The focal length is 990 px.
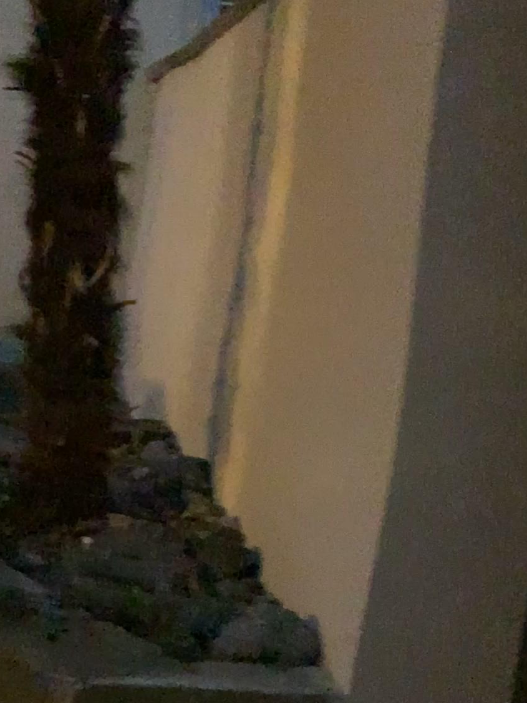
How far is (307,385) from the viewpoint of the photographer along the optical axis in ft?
8.94

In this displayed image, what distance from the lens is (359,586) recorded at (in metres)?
2.21

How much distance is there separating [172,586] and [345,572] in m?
0.51

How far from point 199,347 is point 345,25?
2.08m

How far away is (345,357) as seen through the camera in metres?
2.47

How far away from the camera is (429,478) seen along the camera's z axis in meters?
2.03

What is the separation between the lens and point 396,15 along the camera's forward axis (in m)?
2.19

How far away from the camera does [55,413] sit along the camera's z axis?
3029 millimetres

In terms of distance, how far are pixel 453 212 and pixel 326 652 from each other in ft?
3.45

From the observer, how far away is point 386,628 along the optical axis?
206 cm

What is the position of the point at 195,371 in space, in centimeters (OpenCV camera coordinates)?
(-31, 9, 451)

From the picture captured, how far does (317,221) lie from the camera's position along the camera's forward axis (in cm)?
284

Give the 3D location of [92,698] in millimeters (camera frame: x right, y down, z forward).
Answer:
(-361, 735, 2048)

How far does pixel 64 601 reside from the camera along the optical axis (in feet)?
8.05

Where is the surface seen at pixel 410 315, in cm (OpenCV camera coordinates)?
(30, -7, 203)
